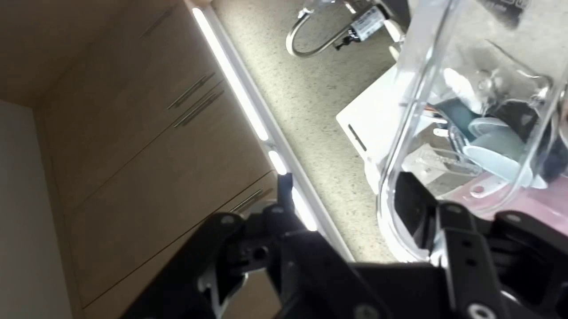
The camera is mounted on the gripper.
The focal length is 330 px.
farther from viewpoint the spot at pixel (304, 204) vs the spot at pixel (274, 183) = The spot at pixel (304, 204).
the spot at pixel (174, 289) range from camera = 8 cm.
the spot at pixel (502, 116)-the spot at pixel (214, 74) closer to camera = The spot at pixel (502, 116).
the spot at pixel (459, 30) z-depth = 69 cm.
